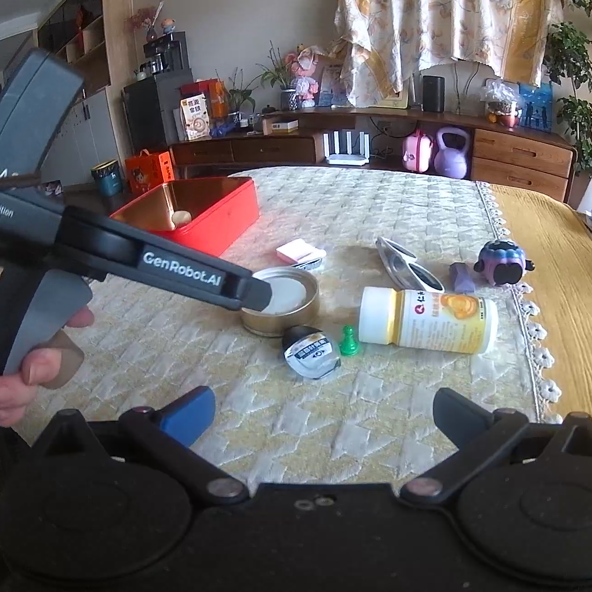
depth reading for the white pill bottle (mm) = 237
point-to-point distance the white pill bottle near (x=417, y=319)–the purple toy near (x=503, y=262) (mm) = 130
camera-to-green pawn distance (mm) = 261
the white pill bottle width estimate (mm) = 42
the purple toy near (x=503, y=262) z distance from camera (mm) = 292
